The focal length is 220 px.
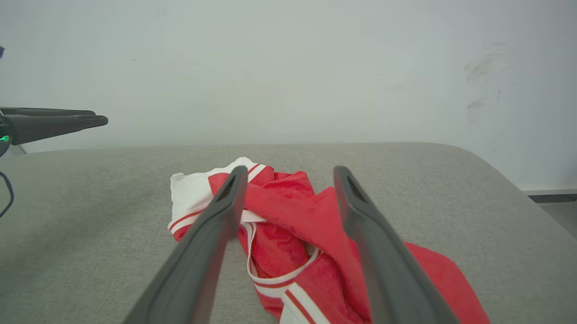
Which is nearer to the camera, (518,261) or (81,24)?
(518,261)

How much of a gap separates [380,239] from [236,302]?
0.600ft

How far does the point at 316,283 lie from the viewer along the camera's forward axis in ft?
0.561

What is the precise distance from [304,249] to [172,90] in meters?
0.546

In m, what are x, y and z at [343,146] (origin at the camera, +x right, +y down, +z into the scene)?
(0.112, -0.027, 0.439)

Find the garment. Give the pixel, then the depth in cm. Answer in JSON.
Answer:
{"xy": [288, 211], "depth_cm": 21.8}

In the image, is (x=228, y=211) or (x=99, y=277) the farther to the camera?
(x=99, y=277)

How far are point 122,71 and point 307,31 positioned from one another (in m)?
0.471

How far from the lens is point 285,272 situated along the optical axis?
190mm

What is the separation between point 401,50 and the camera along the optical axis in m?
0.492

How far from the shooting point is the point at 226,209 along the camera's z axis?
0.081 metres

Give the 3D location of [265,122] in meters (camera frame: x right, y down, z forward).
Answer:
(-0.060, -0.102, 0.604)

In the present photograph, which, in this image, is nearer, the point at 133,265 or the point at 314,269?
the point at 314,269

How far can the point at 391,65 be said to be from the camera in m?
0.509

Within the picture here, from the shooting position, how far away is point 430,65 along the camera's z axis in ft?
1.660

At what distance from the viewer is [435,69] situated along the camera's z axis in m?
0.510

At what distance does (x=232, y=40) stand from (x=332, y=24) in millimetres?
226

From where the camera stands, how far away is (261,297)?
0.630ft
